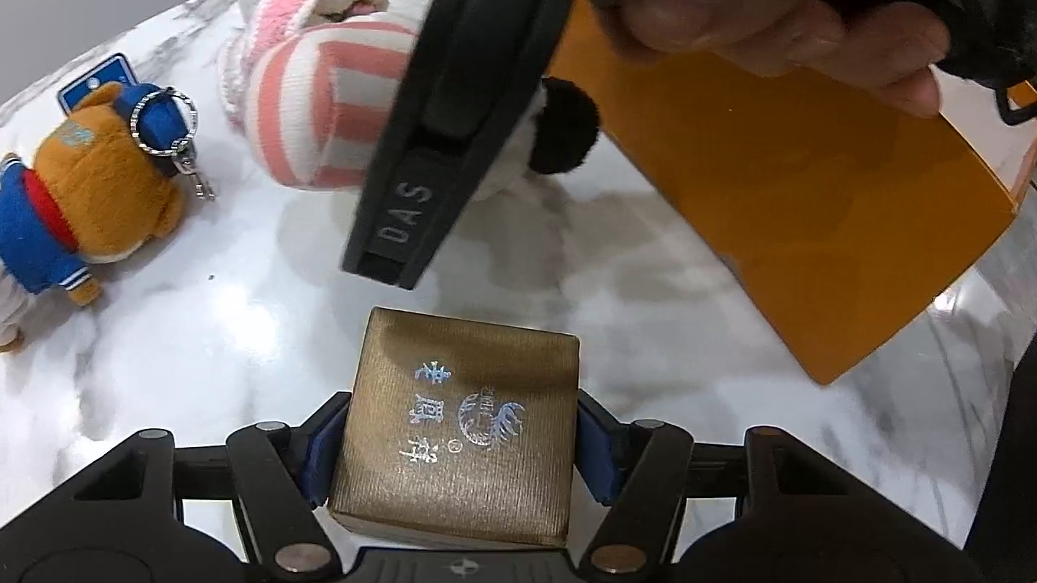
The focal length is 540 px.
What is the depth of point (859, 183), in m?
0.135
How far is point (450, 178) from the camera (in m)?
0.091
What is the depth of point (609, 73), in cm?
23.0
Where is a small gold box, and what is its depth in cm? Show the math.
Location: (457, 432)
Endpoints: (346, 419), (574, 445)
Size in pixels = √((574 - 346)² + (445 - 419)²) = 229 px
True size ≈ 5.3 cm
Distance = focal length · true size / size in pixels = 540 · 5.3 / 229 = 12.5 cm
